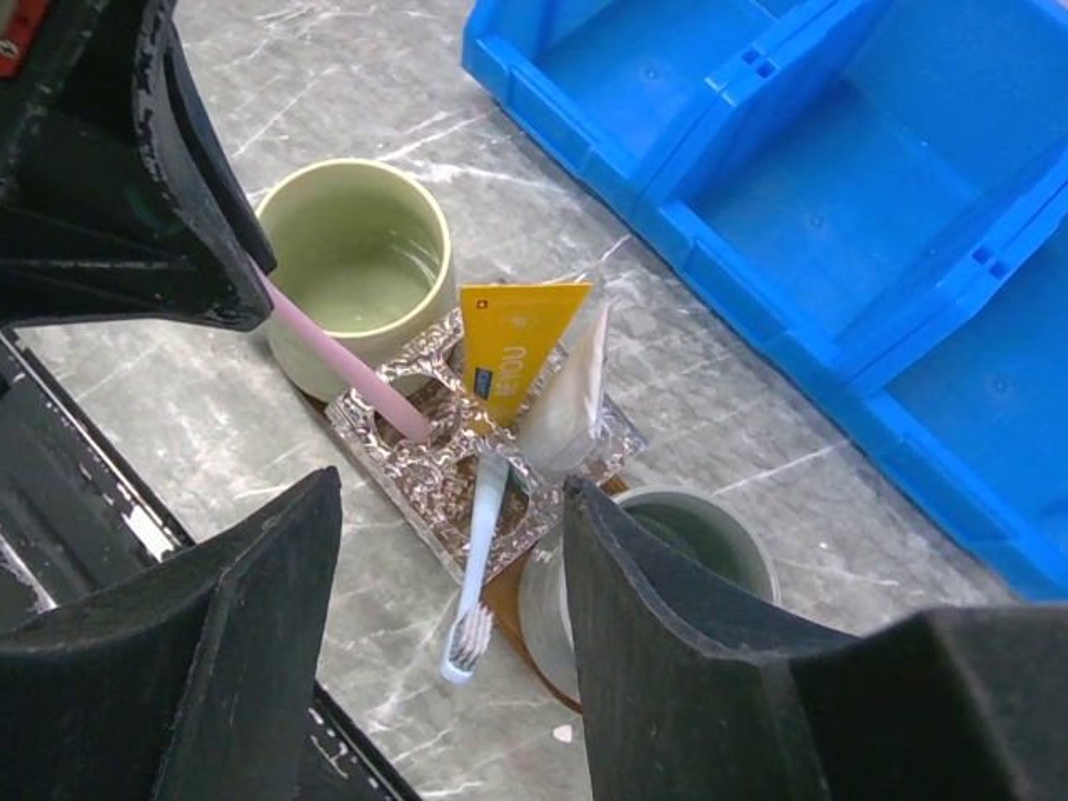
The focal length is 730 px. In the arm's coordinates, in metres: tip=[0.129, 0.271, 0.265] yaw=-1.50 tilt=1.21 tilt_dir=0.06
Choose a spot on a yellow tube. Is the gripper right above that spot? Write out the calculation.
Yellow tube: at (518, 316)
Where the gripper would land: (450, 569)
Error right in the image ≈ 0.024 m
Error up in the image ≈ 0.084 m
Image right, in the arm's axes = (cos(yaw), sin(yaw)) = (cos(-1.50), sin(-1.50)) = (0.071, -0.997)
Image up, in the arm's axes = (-sin(yaw), cos(yaw)) = (0.997, 0.071)
Move = error right * image right + error up * image up = 0.024 * (0.071, -0.997) + 0.084 * (0.997, 0.071) = (0.085, -0.018) m
Goal = tip + move = (0.129, 0.271) + (0.085, -0.018) = (0.214, 0.253) m
Length of the move = sqrt(0.085^2 + (-0.018)^2) = 0.087 m
Lined up (within 0.02 m)? 0.087 >= 0.02, so no
